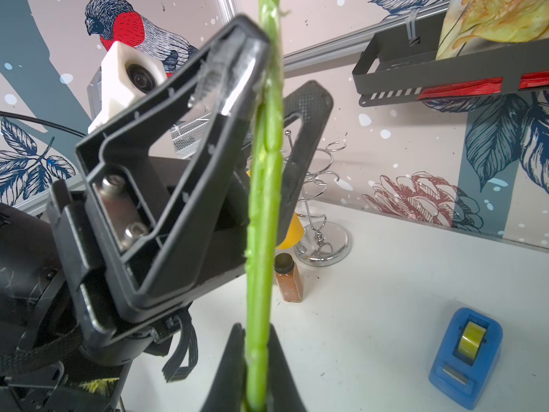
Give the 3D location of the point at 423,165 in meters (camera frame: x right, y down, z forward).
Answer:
(0.354, -0.091, 0.591)

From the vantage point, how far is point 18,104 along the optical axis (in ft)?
1.316

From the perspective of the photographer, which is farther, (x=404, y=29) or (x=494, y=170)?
(x=494, y=170)

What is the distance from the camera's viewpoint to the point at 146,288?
69 millimetres

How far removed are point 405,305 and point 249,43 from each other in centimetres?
53.1

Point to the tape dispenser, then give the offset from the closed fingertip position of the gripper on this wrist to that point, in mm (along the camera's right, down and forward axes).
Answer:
(466, 353), offset (278, 146, 263)

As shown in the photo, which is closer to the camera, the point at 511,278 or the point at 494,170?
the point at 511,278

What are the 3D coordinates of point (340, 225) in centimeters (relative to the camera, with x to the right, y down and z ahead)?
(18.8, 5.1, 69.4)

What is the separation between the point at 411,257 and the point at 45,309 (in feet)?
2.019

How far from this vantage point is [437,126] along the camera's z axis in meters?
0.532

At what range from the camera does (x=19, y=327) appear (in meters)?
0.113

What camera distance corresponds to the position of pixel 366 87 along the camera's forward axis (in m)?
0.411

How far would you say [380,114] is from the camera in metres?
0.590

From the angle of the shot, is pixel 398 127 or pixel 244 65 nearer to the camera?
pixel 244 65

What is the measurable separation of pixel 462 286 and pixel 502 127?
28.7 cm

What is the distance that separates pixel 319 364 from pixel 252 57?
0.479m

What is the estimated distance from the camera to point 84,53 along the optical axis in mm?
459

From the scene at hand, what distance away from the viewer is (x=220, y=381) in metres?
0.064
